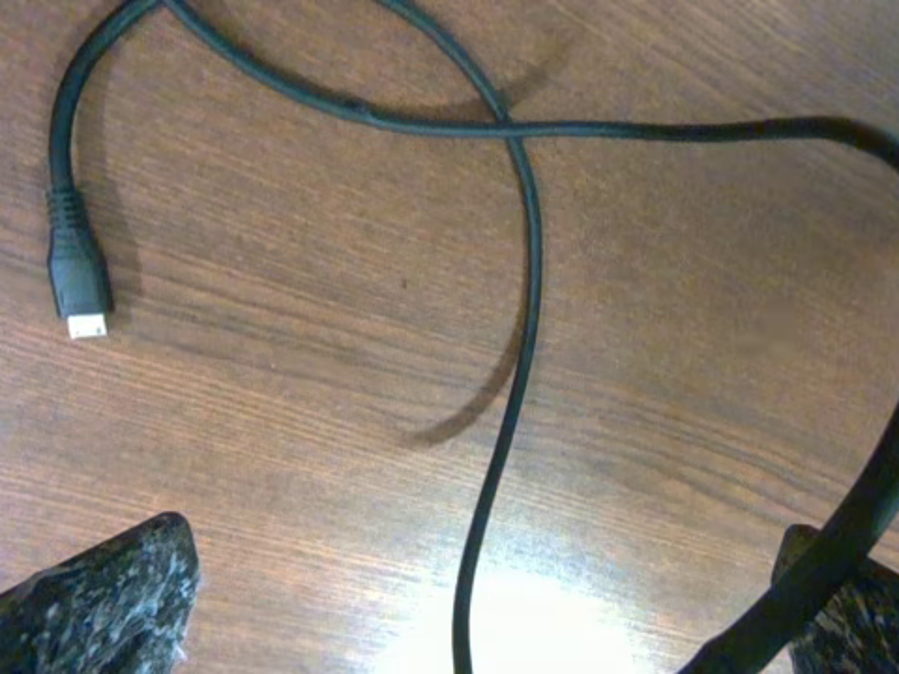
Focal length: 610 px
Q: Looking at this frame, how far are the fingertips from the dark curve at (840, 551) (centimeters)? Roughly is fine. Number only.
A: 5
